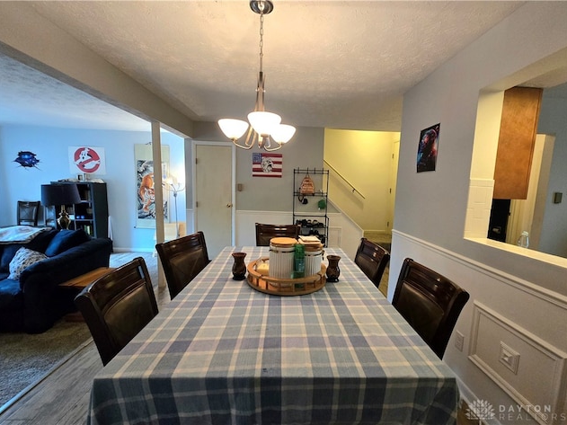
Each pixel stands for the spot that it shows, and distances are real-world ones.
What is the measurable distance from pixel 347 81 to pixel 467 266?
181cm

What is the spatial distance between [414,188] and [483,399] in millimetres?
1558

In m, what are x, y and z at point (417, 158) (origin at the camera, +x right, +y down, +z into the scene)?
(1.23, -0.49, 2.11)

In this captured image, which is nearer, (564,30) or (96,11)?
(564,30)

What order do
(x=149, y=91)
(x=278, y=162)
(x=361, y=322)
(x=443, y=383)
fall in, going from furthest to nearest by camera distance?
(x=278, y=162) → (x=149, y=91) → (x=361, y=322) → (x=443, y=383)

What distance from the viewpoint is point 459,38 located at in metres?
1.48

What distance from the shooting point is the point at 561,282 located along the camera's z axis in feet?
3.35

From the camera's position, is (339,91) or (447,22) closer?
(447,22)

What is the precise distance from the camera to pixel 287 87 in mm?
2326

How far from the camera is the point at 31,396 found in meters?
1.44

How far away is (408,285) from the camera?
121 cm

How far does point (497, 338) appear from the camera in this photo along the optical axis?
1309 millimetres

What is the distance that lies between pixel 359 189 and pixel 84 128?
18.3 feet

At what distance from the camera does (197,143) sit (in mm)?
3854

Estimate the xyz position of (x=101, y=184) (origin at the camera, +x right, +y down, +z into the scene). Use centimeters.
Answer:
(-331, -51, 420)

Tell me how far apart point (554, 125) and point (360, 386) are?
9.95 feet

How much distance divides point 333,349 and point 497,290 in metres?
1.19

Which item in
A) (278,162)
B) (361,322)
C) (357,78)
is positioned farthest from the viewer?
(278,162)

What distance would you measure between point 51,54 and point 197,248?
4.98ft

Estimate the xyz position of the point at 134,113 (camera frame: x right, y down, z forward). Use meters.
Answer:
(-1.57, -1.04, 2.42)

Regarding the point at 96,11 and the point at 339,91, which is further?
the point at 339,91

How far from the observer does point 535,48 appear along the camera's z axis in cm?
116

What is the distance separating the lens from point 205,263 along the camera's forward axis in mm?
1896
